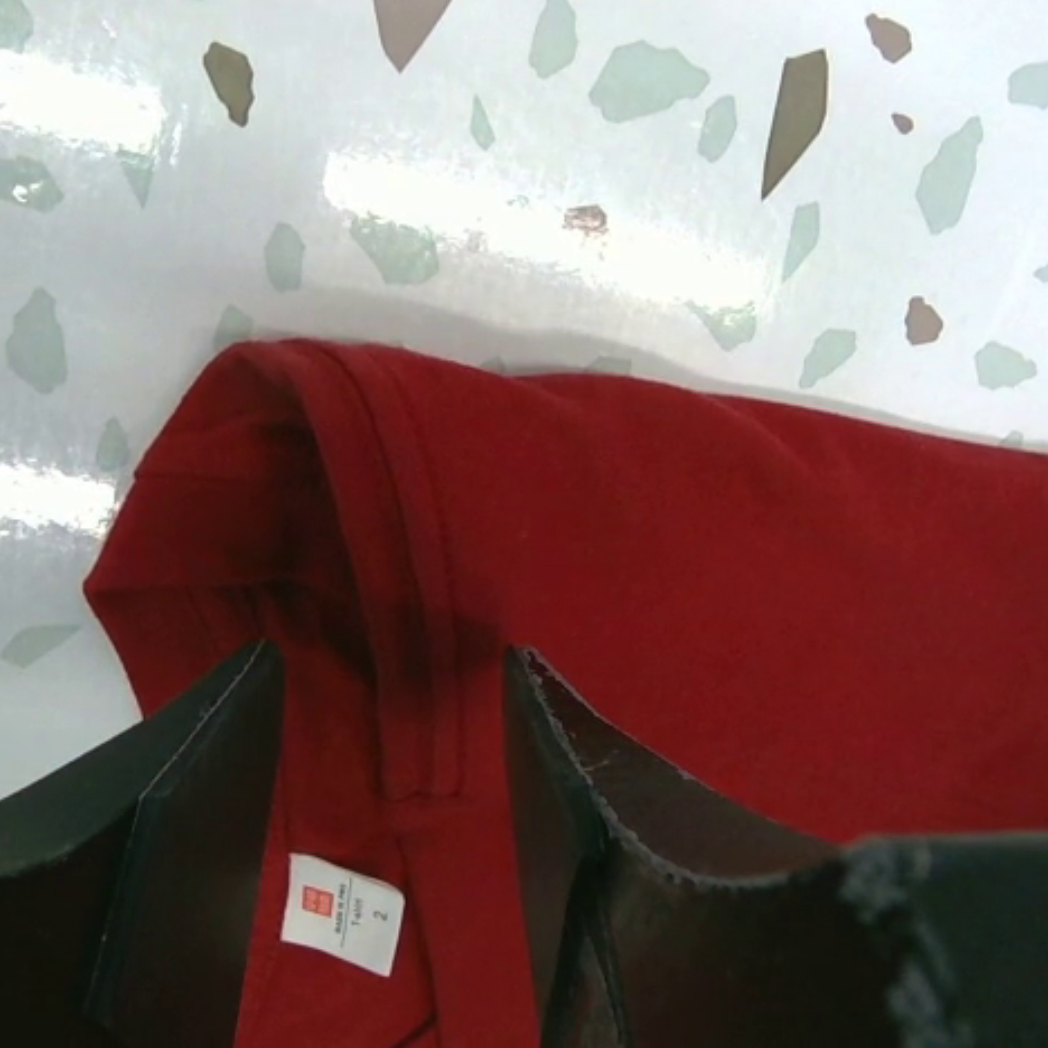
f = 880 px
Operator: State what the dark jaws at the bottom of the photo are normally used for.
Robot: Gripping and picking up objects
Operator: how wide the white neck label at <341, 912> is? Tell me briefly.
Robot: About 0.025 m across.
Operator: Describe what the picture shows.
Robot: A red fabric garment with a white label lies on a shiny white surface with green and brown terrazzo-like flecks, with two dark gripper fingers in front of it.
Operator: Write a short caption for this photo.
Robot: Red garment between dark gripper fingers
